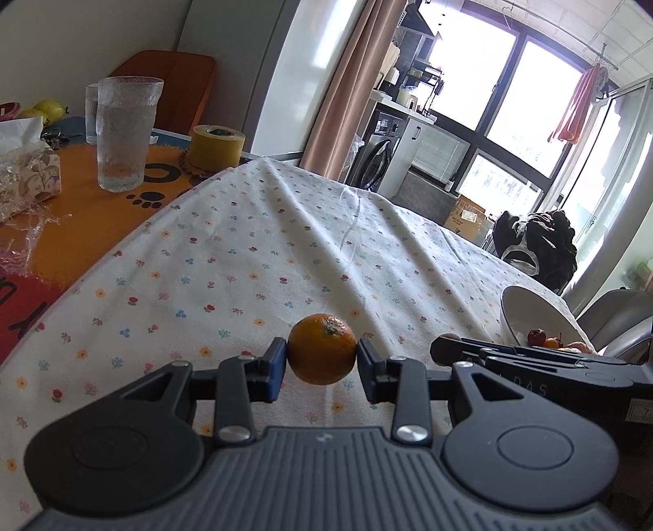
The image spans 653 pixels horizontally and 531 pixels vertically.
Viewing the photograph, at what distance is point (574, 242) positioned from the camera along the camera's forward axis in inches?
50.63

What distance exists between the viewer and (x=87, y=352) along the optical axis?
0.137m

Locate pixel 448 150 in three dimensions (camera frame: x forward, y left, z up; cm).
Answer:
(254.3, -119.3, 116.2)

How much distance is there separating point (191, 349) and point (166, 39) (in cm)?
125.3

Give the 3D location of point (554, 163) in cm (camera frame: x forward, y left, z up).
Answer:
(198.9, -206.7, 97.1)

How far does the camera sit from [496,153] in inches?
89.76

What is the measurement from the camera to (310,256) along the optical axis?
29.4 cm

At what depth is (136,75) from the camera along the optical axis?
0.740 meters

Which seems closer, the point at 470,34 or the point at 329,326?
the point at 329,326

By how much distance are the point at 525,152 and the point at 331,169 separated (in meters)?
2.068

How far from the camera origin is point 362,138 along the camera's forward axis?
1551 mm

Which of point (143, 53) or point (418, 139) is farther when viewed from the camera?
point (418, 139)

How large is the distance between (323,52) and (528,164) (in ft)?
7.424

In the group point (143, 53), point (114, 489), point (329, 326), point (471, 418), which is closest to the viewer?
point (114, 489)

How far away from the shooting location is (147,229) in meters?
0.234

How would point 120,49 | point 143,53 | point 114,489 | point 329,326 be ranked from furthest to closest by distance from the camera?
point 143,53 → point 120,49 → point 329,326 → point 114,489

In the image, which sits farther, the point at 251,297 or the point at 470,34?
the point at 470,34

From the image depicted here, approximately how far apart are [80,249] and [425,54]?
10.231ft

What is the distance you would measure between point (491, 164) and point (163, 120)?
105.28 inches

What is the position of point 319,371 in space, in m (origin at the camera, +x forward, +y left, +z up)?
(0.135, 0.002, -0.046)

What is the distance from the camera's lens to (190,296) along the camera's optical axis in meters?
0.205

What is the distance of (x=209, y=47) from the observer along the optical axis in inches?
30.91

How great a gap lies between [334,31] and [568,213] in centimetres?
188.2
